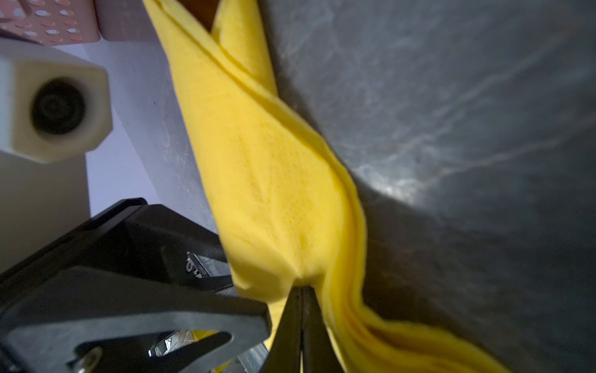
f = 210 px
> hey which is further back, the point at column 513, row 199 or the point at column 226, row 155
point at column 226, row 155
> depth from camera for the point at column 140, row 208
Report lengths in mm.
122
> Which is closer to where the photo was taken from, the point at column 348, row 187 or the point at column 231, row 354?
point at column 348, row 187
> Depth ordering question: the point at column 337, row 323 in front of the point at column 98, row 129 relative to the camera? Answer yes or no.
yes
